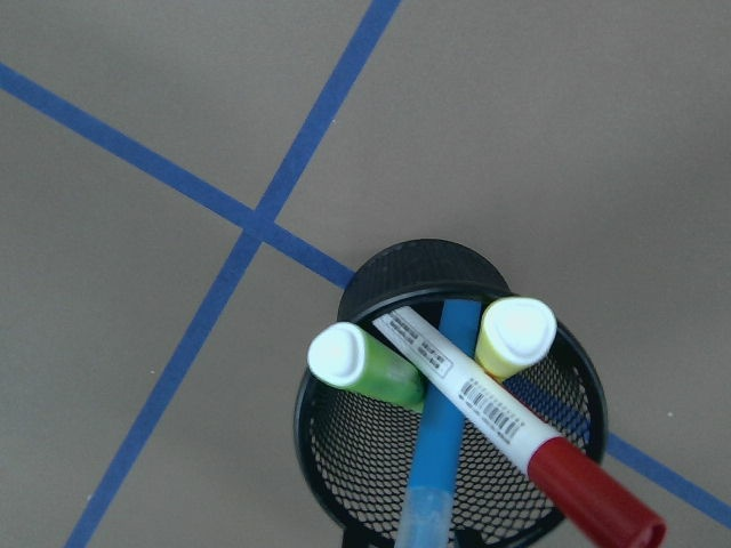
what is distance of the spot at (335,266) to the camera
approx. 23.8 cm
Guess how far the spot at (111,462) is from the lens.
approx. 26.7 cm
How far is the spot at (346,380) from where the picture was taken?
approx. 13.3 cm
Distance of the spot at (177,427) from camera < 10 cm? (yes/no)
no
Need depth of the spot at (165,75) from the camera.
approx. 22.3 cm
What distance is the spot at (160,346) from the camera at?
approx. 25.1 cm
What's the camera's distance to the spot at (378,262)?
approx. 21.9 cm
